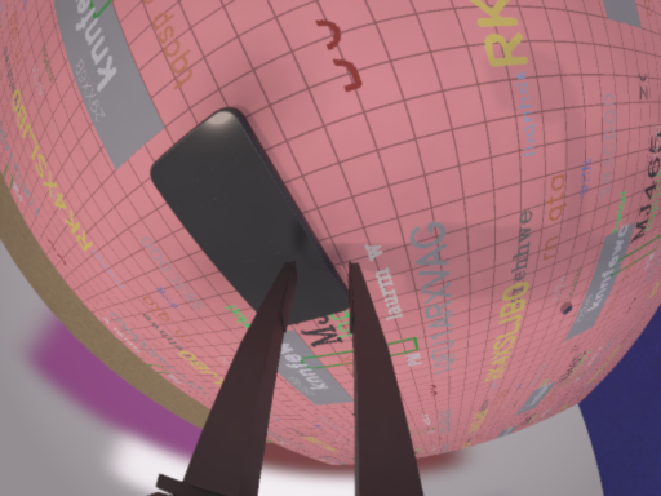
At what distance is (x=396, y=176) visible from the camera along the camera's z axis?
0.437 feet

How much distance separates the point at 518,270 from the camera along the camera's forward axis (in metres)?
0.17

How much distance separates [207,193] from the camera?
0.14 m

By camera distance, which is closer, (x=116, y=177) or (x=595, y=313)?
(x=116, y=177)

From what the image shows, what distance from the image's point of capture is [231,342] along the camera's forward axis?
23.6cm

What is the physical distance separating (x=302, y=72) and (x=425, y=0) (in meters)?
0.07

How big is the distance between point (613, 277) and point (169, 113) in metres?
0.43

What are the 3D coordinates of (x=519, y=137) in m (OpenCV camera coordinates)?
(0.108, -0.063, 0.111)

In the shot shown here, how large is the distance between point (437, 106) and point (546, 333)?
0.28m

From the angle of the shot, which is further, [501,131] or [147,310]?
[147,310]

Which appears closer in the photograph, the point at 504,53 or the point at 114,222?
the point at 504,53

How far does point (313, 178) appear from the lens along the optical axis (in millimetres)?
137

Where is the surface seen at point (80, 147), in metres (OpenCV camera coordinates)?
(-0.190, -0.076, 0.121)

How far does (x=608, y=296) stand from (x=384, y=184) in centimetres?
33.2

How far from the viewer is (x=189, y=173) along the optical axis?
128mm

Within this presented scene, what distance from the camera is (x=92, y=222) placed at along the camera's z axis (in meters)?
0.16

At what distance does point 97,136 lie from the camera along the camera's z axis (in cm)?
11.8
